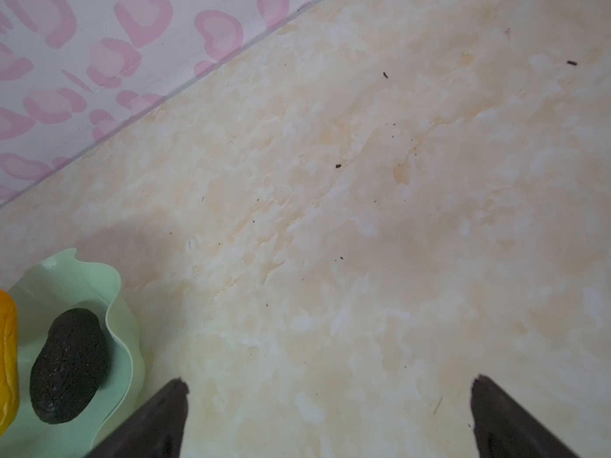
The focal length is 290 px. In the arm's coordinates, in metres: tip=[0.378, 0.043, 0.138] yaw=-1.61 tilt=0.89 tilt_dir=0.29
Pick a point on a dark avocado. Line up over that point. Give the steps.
Dark avocado: at (71, 365)
Going straight down, the gripper lands at: (390, 368)
Gap right in the picture ≈ -0.264 m
Gap up in the picture ≈ 0.000 m
Picture right, in the arm's axes = (cos(yaw), sin(yaw)) = (cos(-1.61), sin(-1.61)) = (-0.039, -0.999)
Picture up, in the arm's axes = (-sin(yaw), cos(yaw)) = (0.999, -0.039)
Move = gap right × picture right + gap up × picture up = -0.264 × (-0.039, -0.999) + 0.000 × (0.999, -0.039) = (0.010, 0.264) m
Goal = tip + move = (0.378, 0.043) + (0.010, 0.264) = (0.388, 0.307) m
Length of the move = √(0.010² + 0.264²) = 0.264 m
Already lined up (within 0.02 m)? 0.264 ≥ 0.02, so no
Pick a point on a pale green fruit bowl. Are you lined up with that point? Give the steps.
Pale green fruit bowl: at (36, 449)
Going straight down, the gripper lands at: (390, 368)
Gap right in the picture ≈ -0.331 m
Gap up in the picture ≈ -0.069 m
Picture right, in the arm's axes = (cos(yaw), sin(yaw)) = (cos(-1.61), sin(-1.61)) = (-0.039, -0.999)
Picture up, in the arm's axes = (-sin(yaw), cos(yaw)) = (0.999, -0.039)
Move = gap right × picture right + gap up × picture up = -0.331 × (-0.039, -0.999) + (-0.069) × (0.999, -0.039) = (-0.056, 0.333) m
Goal = tip + move = (0.378, 0.043) + (-0.056, 0.333) = (0.322, 0.376) m
Length of the move = √((-0.056)² + 0.333²) = 0.338 m
Lined up (within 0.02 m)? 0.338 ≥ 0.02, so no
